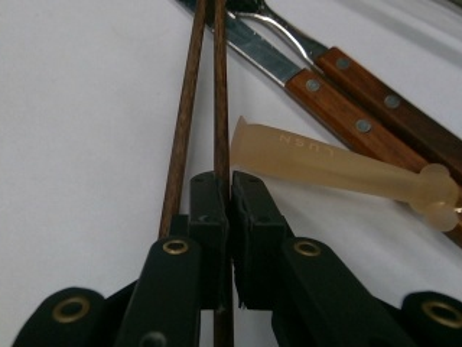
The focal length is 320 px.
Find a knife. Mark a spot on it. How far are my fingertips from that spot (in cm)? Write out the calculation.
Where the fingertips would meet: at (216, 192), depth ≈ 11.2 cm
Knife: at (439, 146), depth ≈ 12.3 cm
Ahead = object depth − fingertip depth = 12.3 − 11.2 = 1.1 cm
Right of the fingertips ≈ 8.9 cm
Down from the fingertips ≈ -1.7 cm
Distance = √(ahead² + right² + down²) = √(1.1² + 8.9² + (-1.7)²) = 9.1 cm
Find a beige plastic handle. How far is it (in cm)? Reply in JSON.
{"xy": [272, 152], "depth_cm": 9.7}
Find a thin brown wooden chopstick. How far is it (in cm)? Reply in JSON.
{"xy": [172, 203], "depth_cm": 12.4}
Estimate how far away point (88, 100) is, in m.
0.15
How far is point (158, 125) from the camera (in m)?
0.14
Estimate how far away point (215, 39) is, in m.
0.15
